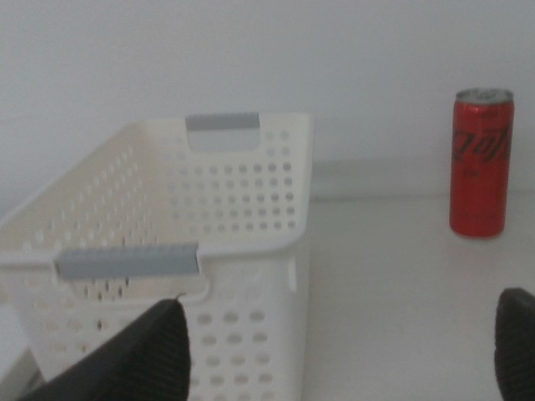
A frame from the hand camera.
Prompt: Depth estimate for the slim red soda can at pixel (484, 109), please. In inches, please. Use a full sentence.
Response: The estimated depth of the slim red soda can at pixel (484, 109) from the camera is 18.0 inches.

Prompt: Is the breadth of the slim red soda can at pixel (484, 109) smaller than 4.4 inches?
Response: yes

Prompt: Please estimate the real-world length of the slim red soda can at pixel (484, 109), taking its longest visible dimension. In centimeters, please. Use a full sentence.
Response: The object referred to as the slim red soda can at pixel (484, 109) is roughly 14.7 centimeters long.

